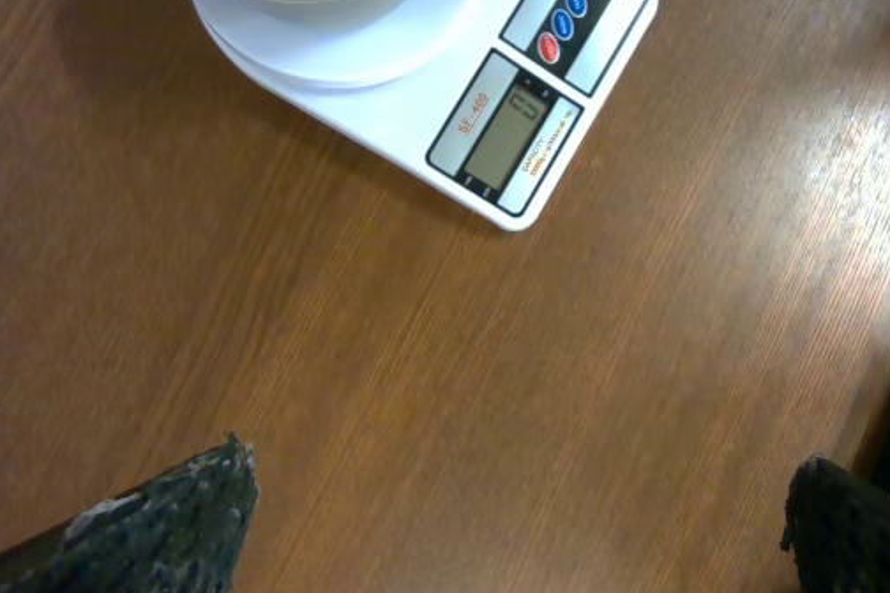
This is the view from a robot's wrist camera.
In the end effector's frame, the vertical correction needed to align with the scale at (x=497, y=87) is 0.03 metres up.
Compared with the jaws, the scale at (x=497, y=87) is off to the left.
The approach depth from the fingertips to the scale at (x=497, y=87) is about 0.23 metres.
